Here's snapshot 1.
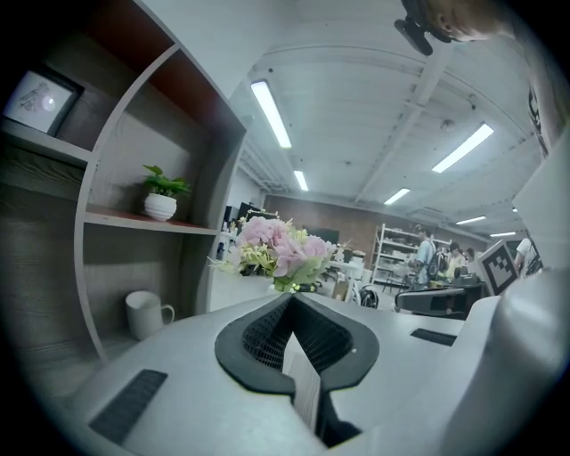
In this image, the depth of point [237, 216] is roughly 4.07 m.
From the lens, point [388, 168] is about 2.45 m away.
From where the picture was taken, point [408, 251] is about 3.52 m away.
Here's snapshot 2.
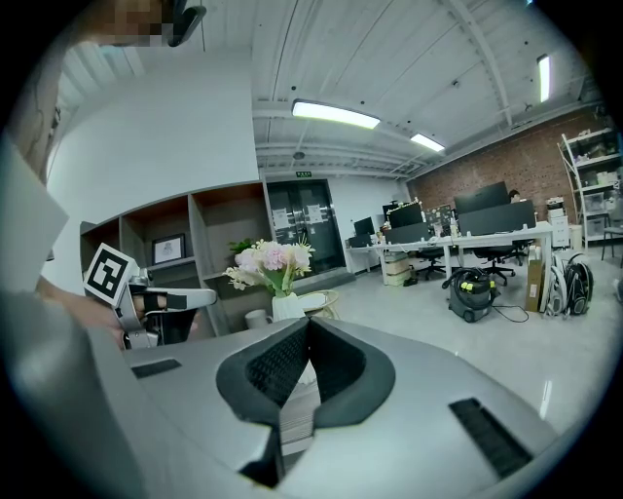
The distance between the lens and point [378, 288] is 2.45 m.
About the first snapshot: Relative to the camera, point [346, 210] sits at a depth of 4.46 m.
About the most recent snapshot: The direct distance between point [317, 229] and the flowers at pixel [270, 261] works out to 3.26 m.
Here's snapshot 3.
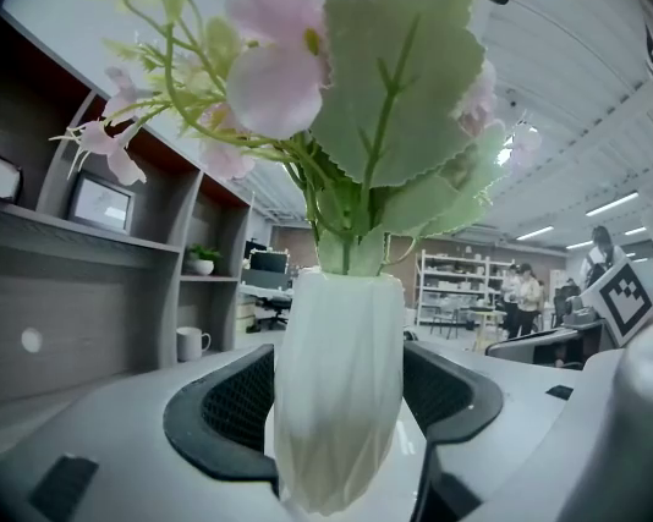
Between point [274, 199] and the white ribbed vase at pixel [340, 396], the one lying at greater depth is point [274, 199].
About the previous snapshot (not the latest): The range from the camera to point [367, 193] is 3.83 m.
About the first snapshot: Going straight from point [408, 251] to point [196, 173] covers 5.39 m.
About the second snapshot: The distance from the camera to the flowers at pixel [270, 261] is 0.24 m.
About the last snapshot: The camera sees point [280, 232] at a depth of 5.12 m.
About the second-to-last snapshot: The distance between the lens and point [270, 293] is 0.57 m.
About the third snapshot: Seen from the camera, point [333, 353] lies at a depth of 0.08 m.
